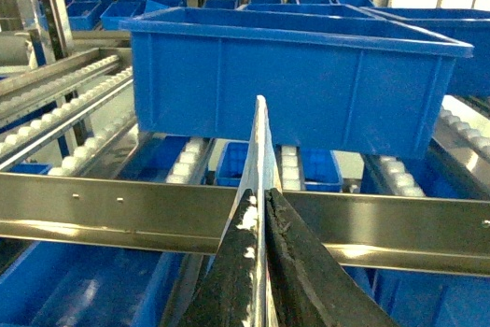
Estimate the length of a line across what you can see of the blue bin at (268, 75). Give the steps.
Actual size ≈ 44.5 cm
Edge pixels: (133, 62), (445, 93)
Size in pixels = √((445 − 133)² + (93 − 62)²) = 314 px
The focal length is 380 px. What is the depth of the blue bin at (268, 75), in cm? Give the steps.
Distance from the camera = focal length × actual size / size in pixels = 380 × 44.5 / 314 = 53.9 cm
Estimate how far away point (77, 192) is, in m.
0.473
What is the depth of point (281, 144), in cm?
58.8
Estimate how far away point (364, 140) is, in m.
0.562
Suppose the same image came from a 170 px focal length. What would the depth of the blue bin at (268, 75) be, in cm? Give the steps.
Distance from the camera = focal length × actual size / size in pixels = 170 × 44.5 / 314 = 24.1 cm
